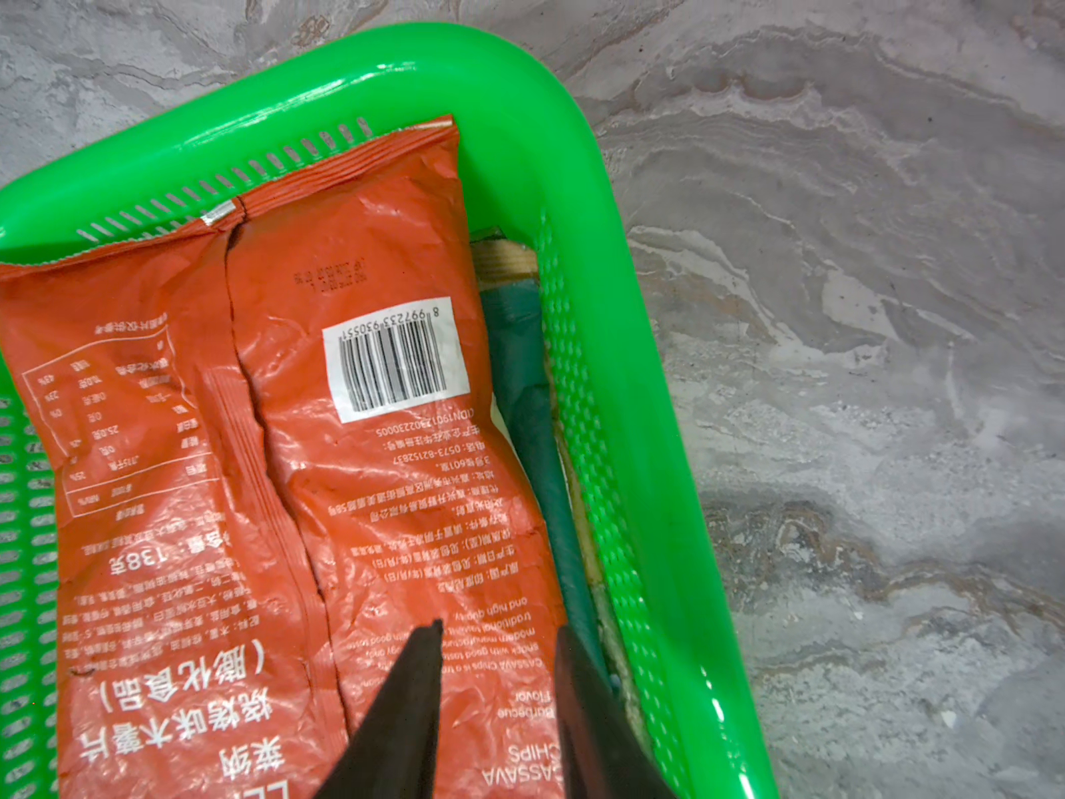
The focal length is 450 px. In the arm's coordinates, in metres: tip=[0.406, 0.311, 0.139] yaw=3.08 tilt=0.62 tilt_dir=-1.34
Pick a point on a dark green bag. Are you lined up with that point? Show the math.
Dark green bag: pixel (526, 388)
Spot straight below the gripper: (536, 573)
Gap right in the image ≈ -0.005 m
Gap up in the image ≈ 0.063 m
Image right, in the arm's axes = (cos(yaw), sin(yaw)) = (cos(3.08), sin(3.08)) = (-0.998, 0.062)
Image up, in the arm's axes = (-sin(yaw), cos(yaw)) = (-0.062, -0.998)
Move = gap right × image right + gap up × image up = -0.005 × (-0.998, 0.062) + 0.063 × (-0.062, -0.998) = (0.001, -0.063) m
Goal = tip + move = (0.406, 0.311) + (0.001, -0.063) = (0.407, 0.248) m
Distance to move = √(0.001² + (-0.063)²) = 0.063 m
Lined up (within 0.02 m)? 0.063 ≥ 0.02, so no
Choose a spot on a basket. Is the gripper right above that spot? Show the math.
Basket: pixel (299, 82)
Spot straight below the gripper: (536, 573)
Gap right in the image ≈ -0.075 m
Gap up in the image ≈ 0.153 m
Image right, in the arm's axes = (cos(yaw), sin(yaw)) = (cos(3.08), sin(3.08)) = (-0.998, 0.062)
Image up, in the arm's axes = (-sin(yaw), cos(yaw)) = (-0.062, -0.998)
Move = gap right × image right + gap up × image up = -0.075 × (-0.998, 0.062) + 0.153 × (-0.062, -0.998) = (0.065, -0.157) m
Goal = tip + move = (0.406, 0.311) + (0.065, -0.157) = (0.471, 0.154) m
Distance to move = √(0.065² + (-0.157)²) = 0.170 m
Lined up (within 0.02 m)? 0.170 ≥ 0.02, so no
